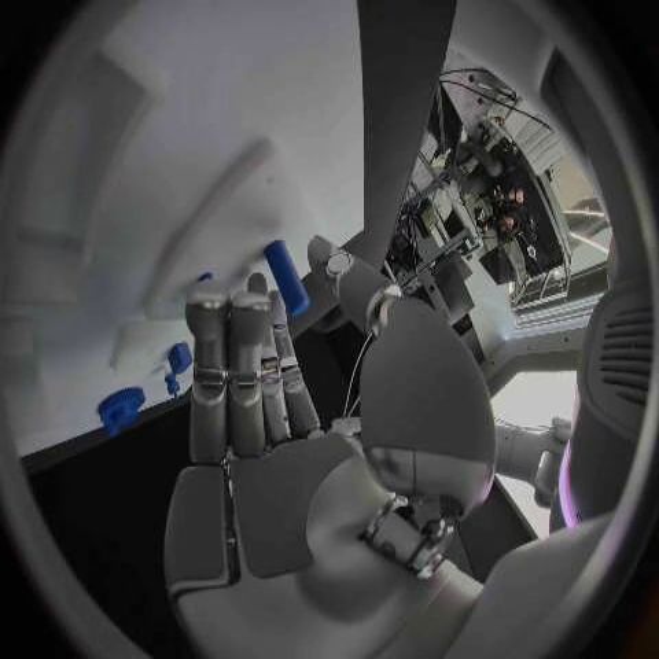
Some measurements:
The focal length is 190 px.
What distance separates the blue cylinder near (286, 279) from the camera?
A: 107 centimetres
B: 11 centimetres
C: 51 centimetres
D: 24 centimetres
B
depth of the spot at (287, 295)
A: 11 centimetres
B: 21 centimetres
A
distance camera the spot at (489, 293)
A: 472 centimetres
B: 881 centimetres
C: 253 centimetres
C
